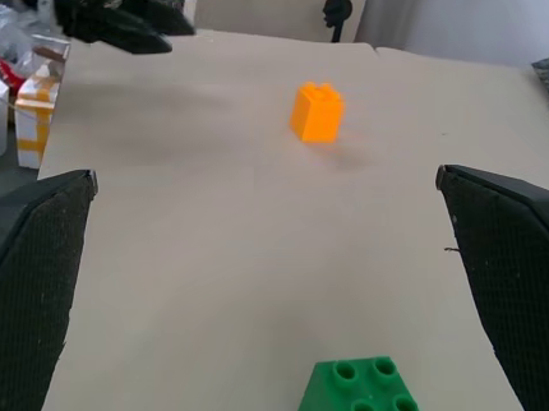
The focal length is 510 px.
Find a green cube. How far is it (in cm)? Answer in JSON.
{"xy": [358, 407], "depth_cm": 16.9}
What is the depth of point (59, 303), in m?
0.082
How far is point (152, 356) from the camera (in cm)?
21.5
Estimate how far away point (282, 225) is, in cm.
31.5
